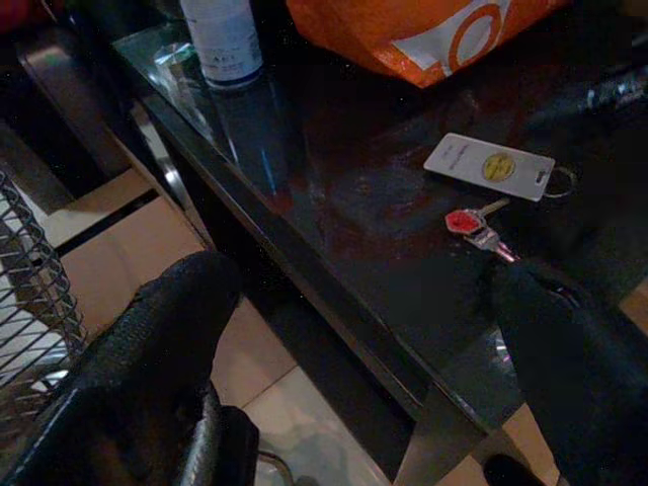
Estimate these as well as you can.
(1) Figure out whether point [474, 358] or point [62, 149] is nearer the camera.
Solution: Point [474, 358], it seems.
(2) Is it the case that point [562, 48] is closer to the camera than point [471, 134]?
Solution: No
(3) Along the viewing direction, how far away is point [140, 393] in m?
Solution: It's roughly 0.061 meters from the lens.
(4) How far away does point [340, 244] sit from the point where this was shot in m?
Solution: 0.285 meters.
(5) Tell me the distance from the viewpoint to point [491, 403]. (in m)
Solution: Depth: 0.217 meters.
